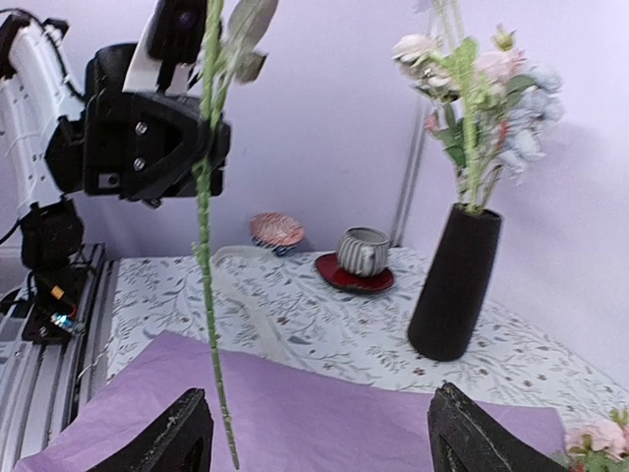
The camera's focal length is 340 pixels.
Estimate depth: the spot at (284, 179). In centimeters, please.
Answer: 72.4 centimeters.
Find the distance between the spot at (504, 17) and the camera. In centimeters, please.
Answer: 55.6 centimeters.
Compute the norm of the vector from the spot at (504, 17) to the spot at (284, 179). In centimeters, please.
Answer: 63.4 centimeters.
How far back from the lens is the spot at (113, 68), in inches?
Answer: 8.6 inches.
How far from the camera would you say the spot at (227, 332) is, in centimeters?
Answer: 43.0 centimeters.
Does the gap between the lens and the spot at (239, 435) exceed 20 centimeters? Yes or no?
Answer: Yes.
